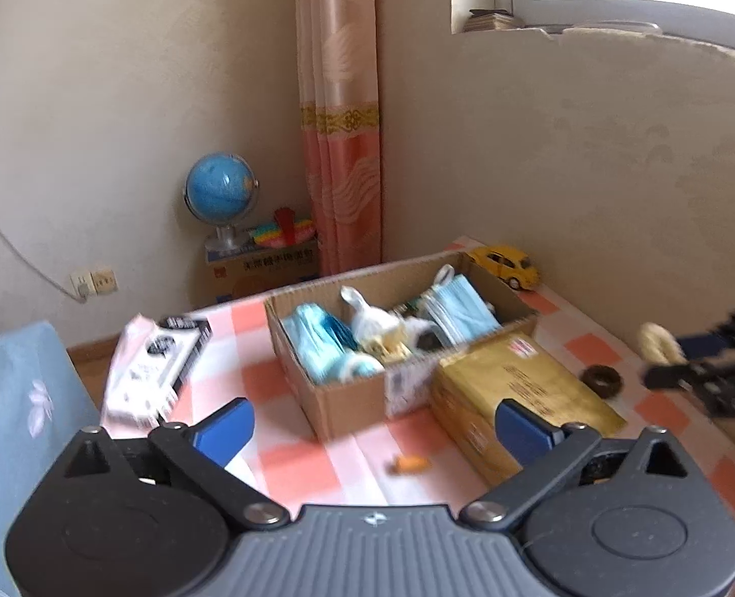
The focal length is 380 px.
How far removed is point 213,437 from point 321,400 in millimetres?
159

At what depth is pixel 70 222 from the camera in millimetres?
942

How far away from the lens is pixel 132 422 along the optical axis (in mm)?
301

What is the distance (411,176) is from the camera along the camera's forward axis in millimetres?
791

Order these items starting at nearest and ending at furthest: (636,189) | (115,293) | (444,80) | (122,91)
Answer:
(636,189)
(444,80)
(122,91)
(115,293)

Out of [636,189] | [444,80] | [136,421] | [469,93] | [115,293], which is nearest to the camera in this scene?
[136,421]

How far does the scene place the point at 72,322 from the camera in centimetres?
108.7

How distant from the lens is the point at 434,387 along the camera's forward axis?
0.987 feet

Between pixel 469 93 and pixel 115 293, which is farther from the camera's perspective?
pixel 115 293

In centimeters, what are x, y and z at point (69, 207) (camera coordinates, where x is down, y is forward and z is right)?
(-30.5, 91.9, -96.4)

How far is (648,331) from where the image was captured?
0.703 feet

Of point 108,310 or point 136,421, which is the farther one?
point 108,310

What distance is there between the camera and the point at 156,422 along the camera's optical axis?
0.299 m

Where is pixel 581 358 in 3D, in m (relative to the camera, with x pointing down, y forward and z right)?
(0.064, 0.365, 0.235)

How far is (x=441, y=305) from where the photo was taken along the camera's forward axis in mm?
349

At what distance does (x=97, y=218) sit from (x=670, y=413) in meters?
1.434

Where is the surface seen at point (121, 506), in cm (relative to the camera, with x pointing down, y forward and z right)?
(3.8, 5.2, -4.7)

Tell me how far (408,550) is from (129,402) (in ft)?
1.156

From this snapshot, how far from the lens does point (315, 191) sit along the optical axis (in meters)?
0.972

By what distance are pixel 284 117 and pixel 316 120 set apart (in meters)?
0.363

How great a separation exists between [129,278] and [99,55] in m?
0.767

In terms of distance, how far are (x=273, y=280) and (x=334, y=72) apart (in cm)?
61.6

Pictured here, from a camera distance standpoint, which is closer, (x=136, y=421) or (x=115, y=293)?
(x=136, y=421)
